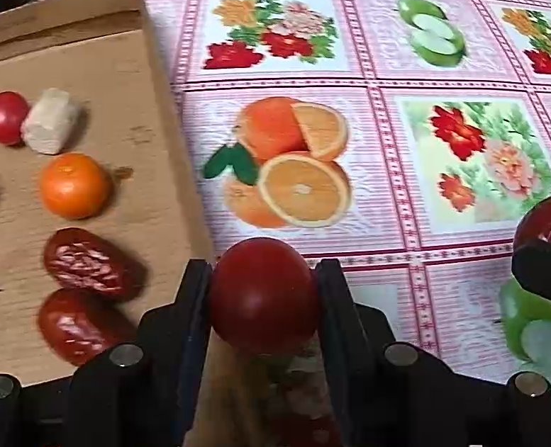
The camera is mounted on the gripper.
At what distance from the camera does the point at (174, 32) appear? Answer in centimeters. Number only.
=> 29.3
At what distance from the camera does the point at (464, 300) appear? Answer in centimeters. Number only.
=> 19.5
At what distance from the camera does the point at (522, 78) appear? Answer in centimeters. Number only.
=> 27.4
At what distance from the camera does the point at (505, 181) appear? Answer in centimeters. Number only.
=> 22.9
